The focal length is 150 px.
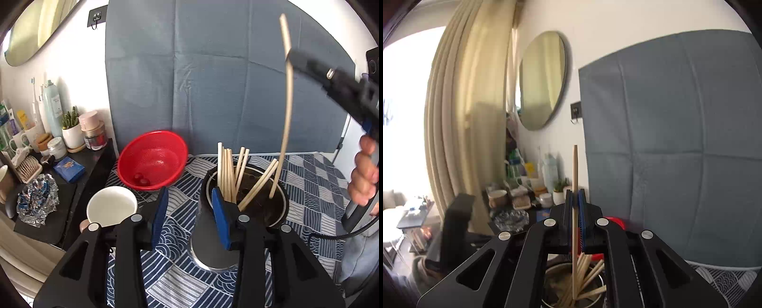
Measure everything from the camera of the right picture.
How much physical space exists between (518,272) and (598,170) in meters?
0.448

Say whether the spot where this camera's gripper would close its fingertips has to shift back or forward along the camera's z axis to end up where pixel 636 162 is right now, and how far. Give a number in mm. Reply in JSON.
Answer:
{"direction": "forward", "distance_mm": 232}

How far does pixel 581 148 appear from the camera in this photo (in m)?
0.530

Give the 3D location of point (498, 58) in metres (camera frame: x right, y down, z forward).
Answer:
(-0.564, -0.761, 0.822)

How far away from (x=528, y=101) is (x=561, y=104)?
13.36 inches

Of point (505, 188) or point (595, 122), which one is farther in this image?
point (505, 188)

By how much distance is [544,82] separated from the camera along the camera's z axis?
0.633 m

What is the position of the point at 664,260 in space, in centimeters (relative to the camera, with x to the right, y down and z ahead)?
(4.5, 5.0, 4.7)

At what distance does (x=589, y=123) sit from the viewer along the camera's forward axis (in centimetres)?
47.5

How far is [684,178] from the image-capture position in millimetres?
258

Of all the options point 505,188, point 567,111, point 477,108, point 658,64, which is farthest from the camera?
point 477,108

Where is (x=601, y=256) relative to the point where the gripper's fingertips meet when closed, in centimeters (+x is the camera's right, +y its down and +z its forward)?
(7.1, 20.6, 16.5)

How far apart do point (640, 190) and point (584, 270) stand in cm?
26.3

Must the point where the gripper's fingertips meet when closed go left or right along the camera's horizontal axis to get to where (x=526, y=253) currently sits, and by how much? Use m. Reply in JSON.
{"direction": "left", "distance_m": 0.022}

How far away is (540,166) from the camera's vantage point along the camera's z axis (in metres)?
0.704

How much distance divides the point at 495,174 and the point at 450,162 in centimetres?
33.0

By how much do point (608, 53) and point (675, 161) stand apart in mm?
363

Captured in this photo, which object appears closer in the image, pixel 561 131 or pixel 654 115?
pixel 654 115

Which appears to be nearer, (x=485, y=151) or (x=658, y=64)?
(x=658, y=64)

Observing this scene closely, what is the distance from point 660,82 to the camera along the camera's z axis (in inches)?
10.58

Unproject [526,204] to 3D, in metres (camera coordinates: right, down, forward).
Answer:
(-0.200, 0.209, 0.602)

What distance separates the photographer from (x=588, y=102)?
0.463m

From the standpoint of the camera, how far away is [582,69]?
0.454m

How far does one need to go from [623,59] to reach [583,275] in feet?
1.654

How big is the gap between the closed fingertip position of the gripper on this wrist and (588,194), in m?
0.422

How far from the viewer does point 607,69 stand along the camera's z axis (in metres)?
0.378

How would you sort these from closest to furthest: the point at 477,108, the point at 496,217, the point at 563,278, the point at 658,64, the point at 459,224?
the point at 459,224
the point at 563,278
the point at 658,64
the point at 496,217
the point at 477,108
